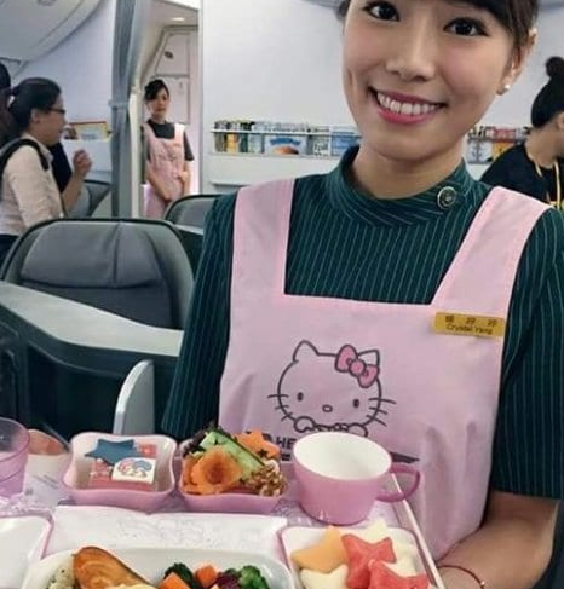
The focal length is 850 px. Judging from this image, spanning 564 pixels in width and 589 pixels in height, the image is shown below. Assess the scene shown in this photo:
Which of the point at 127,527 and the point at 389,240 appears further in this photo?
the point at 389,240

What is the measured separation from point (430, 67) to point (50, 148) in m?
3.11

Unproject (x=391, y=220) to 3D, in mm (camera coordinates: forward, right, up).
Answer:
(900, 116, 78)

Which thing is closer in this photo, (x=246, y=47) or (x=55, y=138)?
(x=55, y=138)

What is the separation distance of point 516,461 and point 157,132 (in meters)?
5.83

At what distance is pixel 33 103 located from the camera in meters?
3.41

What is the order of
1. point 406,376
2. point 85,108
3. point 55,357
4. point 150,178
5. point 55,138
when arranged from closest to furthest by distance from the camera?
point 406,376, point 55,357, point 55,138, point 150,178, point 85,108

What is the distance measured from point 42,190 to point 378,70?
2.59 metres

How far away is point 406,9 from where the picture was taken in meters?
0.82

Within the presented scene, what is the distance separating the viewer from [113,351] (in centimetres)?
153

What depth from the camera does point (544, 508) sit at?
855mm

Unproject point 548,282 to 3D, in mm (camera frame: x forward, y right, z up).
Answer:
(821, 258, 12)

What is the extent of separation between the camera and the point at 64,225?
268 cm

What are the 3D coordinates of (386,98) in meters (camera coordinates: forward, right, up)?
(0.84, 0.10, 0.19)

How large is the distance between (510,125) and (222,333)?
5.99m

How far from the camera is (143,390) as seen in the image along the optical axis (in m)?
1.46

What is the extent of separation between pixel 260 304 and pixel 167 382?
0.66 metres

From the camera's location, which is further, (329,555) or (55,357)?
(55,357)

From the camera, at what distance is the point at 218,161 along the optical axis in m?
7.30

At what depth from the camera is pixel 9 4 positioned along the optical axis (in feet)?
19.5

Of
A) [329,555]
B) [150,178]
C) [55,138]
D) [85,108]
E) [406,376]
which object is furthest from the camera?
[85,108]

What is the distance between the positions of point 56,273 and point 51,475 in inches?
74.5

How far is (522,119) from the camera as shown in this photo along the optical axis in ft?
21.4
